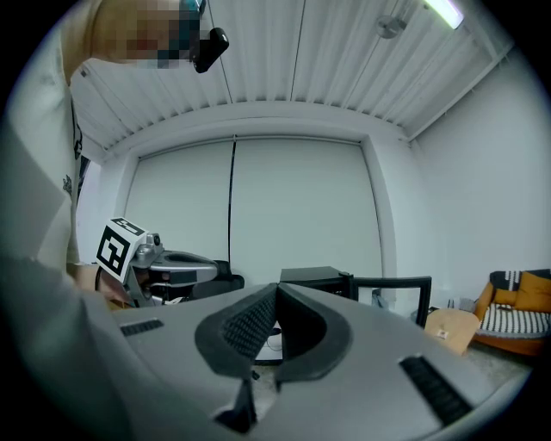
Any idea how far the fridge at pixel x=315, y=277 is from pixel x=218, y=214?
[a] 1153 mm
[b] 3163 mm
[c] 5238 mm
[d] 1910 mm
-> a
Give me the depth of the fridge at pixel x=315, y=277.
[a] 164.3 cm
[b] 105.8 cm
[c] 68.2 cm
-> c
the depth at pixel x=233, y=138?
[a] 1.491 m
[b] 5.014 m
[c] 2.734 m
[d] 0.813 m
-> a
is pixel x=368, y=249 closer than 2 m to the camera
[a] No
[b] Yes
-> b
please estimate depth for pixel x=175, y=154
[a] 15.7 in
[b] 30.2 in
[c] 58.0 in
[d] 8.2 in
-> c
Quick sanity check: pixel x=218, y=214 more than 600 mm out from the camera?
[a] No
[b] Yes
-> b
